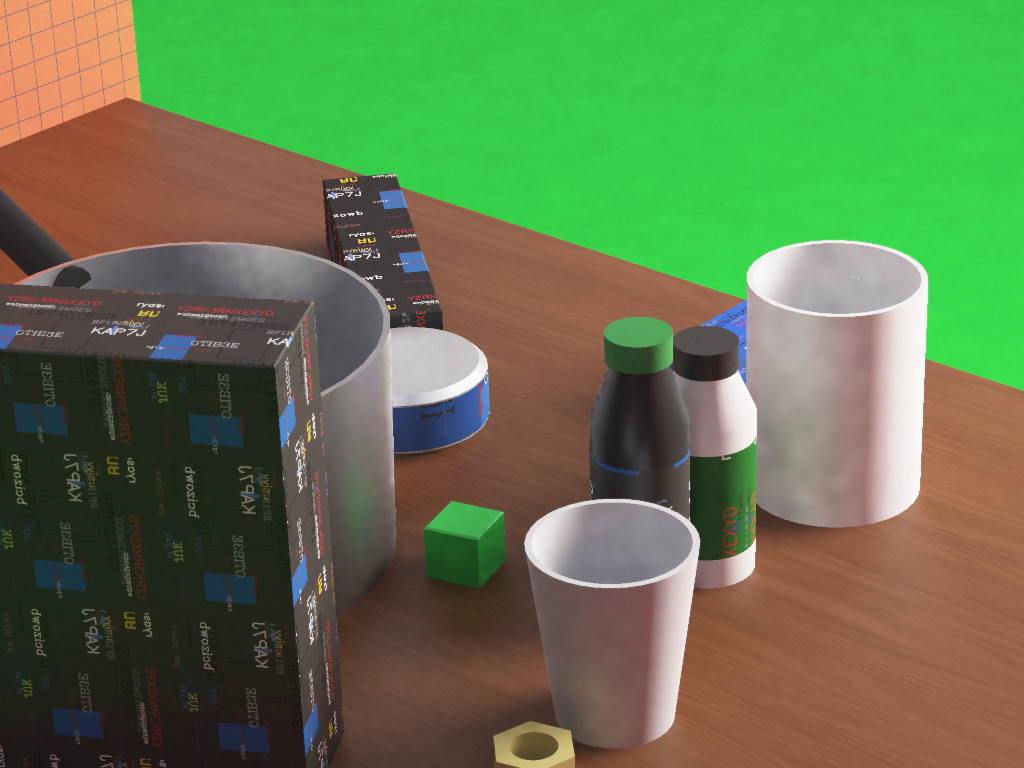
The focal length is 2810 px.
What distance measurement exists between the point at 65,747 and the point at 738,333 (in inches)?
18.26

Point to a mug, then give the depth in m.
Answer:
[837,380], 1.301 m

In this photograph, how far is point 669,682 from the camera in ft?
3.848

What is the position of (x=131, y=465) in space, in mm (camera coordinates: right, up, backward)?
(-147, -31, -1085)

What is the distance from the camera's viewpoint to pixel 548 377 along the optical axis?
1.485m

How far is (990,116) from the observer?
4.102 meters

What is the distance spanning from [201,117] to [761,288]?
9.608 feet

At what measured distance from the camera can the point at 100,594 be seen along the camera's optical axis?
3.660 ft

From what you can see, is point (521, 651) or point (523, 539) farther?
point (523, 539)

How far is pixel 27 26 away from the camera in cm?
178.6

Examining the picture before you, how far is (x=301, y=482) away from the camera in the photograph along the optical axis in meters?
1.100

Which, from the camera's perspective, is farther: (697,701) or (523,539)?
(523,539)

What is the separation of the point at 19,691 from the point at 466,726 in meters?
0.190

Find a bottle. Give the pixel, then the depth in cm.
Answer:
(719, 453), 125.9 cm

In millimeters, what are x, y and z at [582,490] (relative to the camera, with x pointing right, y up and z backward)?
(35, -52, -1376)

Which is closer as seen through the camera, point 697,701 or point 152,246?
point 697,701

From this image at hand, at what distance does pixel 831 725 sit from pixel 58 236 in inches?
26.35

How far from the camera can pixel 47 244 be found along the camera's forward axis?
4.492ft

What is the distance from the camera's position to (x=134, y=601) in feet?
3.655
